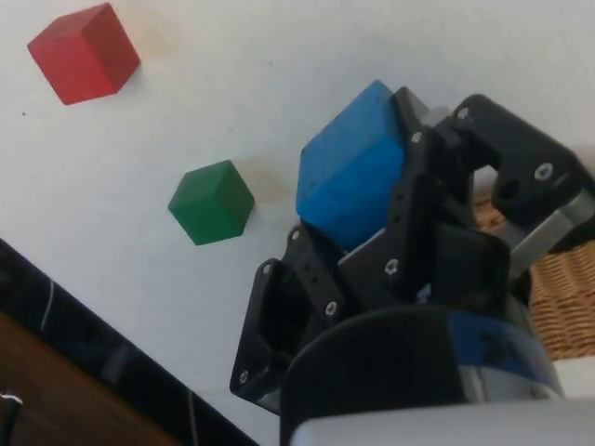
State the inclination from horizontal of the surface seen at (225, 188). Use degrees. 88
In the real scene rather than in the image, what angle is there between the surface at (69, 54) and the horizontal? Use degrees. 2
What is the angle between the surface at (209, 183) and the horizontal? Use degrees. 90
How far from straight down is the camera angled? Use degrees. 44
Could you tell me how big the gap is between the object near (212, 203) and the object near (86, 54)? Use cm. 10.1
